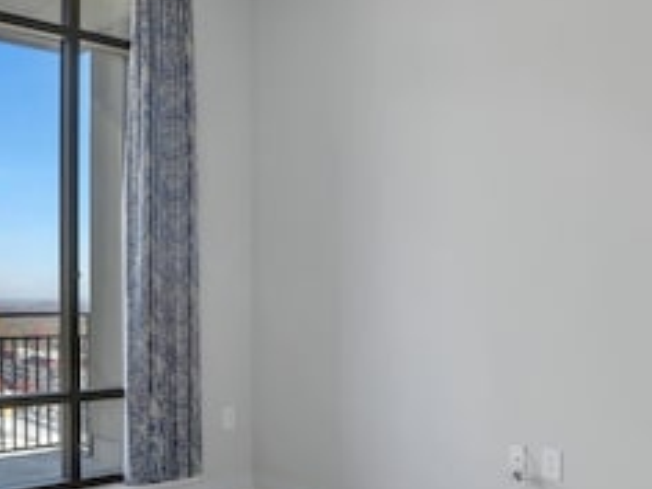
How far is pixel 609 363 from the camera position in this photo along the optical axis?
3239mm

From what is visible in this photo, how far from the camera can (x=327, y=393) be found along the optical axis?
14.0 ft

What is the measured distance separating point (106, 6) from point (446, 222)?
2.10 meters

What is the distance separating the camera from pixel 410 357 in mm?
3927

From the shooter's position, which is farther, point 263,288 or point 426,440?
point 263,288

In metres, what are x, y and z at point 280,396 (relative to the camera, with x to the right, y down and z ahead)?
(-0.26, 0.84, 4.53)

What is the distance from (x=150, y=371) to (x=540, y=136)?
2171mm

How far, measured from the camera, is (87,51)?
4.29 meters

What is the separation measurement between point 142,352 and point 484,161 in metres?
1.90

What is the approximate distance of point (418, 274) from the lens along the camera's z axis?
12.8ft

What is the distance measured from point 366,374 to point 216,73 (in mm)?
1859

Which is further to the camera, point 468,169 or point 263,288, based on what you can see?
point 263,288

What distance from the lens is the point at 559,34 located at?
347 centimetres

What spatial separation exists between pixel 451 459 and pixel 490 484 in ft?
0.72

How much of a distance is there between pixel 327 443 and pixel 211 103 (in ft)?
6.38

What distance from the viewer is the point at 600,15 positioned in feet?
11.0

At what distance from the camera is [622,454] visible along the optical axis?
3168 mm

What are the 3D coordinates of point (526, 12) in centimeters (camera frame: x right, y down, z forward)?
(81, -95, 358)

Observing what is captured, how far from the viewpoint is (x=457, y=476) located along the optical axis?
12.1 feet

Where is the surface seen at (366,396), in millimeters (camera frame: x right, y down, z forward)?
(188, 759, 4097)
